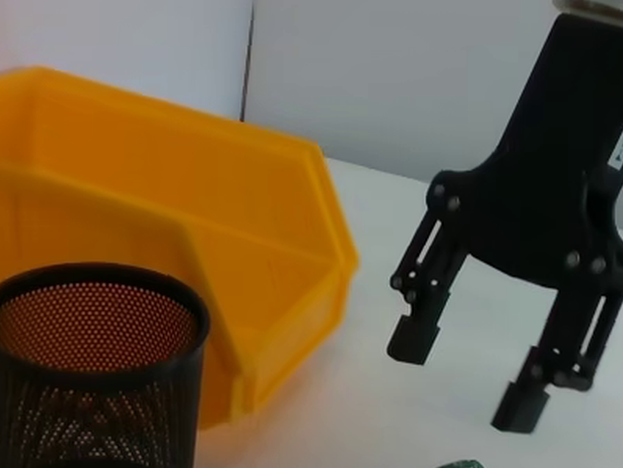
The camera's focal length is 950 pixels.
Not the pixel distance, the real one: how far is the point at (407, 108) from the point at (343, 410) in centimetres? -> The point at (407, 108) and the point at (343, 410) are 43cm apart.
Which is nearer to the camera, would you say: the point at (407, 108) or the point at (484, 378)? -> In the depth comparison of the point at (407, 108) and the point at (484, 378), the closer one is the point at (484, 378).
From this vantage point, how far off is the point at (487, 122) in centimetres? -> The distance between the lens and the point at (487, 122) is 85cm.
